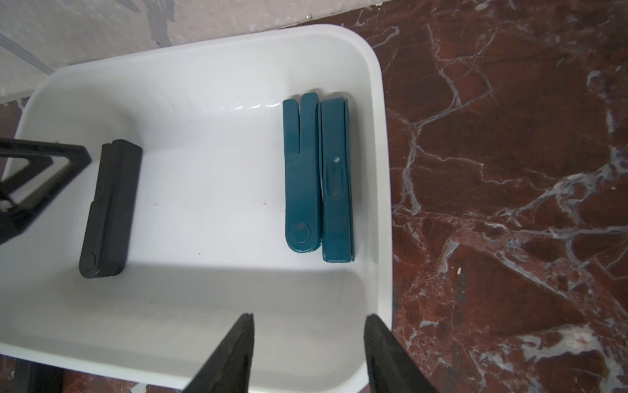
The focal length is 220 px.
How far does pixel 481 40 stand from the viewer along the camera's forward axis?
0.222m

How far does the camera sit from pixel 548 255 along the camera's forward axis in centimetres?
17.8

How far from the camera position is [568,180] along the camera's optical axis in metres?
0.185

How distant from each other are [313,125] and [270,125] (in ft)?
0.205

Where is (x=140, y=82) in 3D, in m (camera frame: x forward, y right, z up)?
(0.232, -0.175, 0.113)

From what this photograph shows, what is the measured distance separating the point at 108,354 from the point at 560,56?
45.6cm

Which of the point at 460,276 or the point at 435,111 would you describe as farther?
the point at 435,111

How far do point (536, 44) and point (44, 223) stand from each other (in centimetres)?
52.7

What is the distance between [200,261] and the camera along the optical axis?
0.233m

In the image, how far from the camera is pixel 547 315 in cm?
17.1

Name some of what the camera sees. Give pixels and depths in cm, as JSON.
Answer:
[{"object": "black pliers", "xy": [108, 207], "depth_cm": 23.7}, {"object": "storage box", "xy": [203, 75], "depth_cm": 22.0}]

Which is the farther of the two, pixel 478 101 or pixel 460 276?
pixel 478 101

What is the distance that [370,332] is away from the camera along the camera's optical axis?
0.086 meters

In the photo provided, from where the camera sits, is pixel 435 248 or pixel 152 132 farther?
pixel 152 132

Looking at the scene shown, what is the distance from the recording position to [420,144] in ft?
0.702

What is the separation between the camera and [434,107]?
218mm

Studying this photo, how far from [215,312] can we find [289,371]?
0.349ft

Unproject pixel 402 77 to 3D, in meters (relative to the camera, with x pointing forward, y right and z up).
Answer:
(0.230, 0.101, 0.117)
